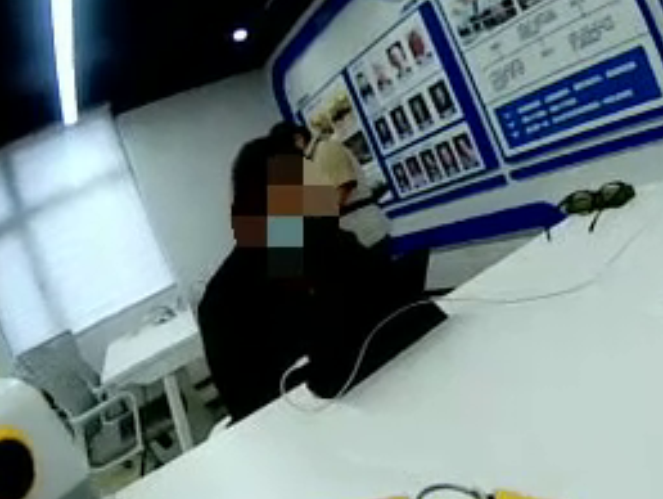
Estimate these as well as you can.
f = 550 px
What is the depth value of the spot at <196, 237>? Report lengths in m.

Approximately 4.745 metres.

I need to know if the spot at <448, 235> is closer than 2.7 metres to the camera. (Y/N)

N

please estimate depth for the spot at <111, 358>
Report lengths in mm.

The spot at <111, 358> sits about 2647 millimetres away.

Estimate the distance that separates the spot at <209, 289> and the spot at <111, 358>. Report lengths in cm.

Just about 188.0 centimetres.

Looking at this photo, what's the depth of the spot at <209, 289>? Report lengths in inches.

It's about 42.6 inches away.

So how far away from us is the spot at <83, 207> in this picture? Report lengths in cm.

Close to 440.6 centimetres.

